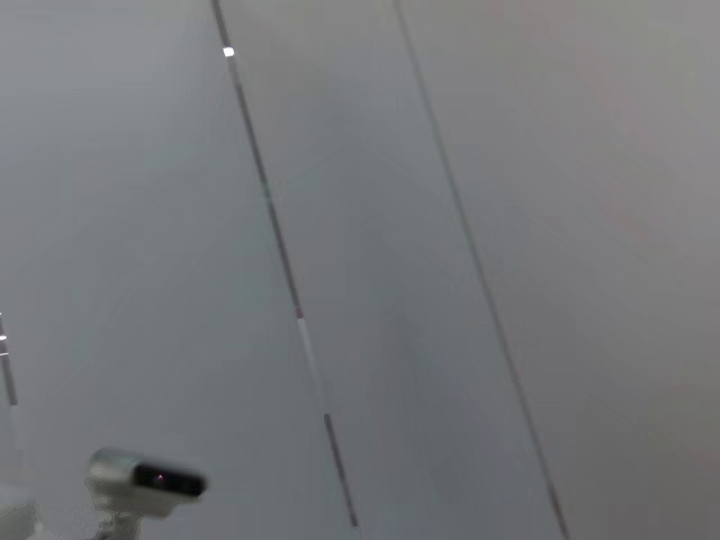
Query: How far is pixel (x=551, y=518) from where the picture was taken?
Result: 67.9 centimeters
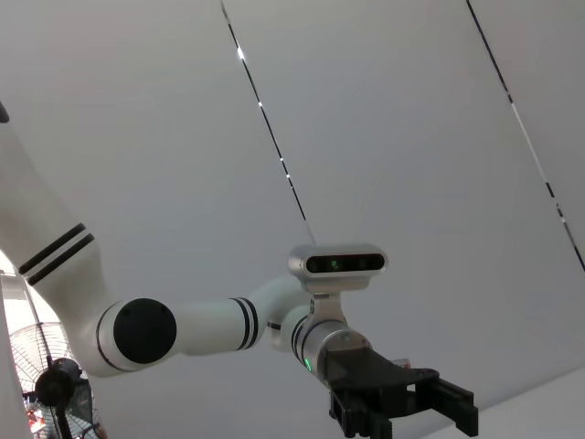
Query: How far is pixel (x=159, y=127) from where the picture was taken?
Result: 92.5 centimeters
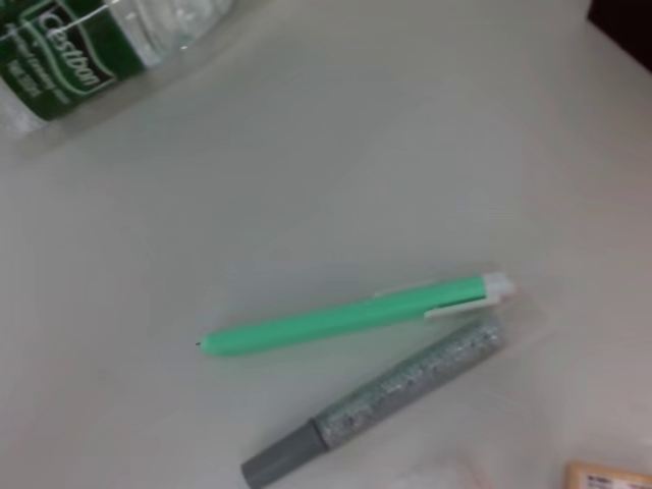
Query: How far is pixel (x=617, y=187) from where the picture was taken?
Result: 26.0 centimeters
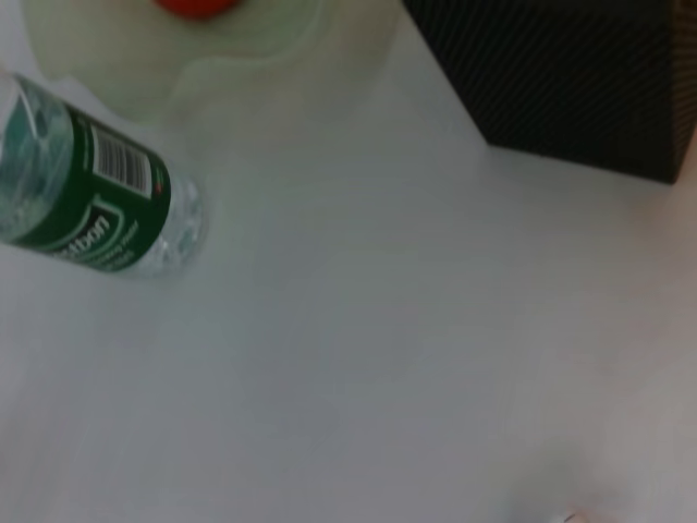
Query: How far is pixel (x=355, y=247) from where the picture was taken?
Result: 28.0 centimeters
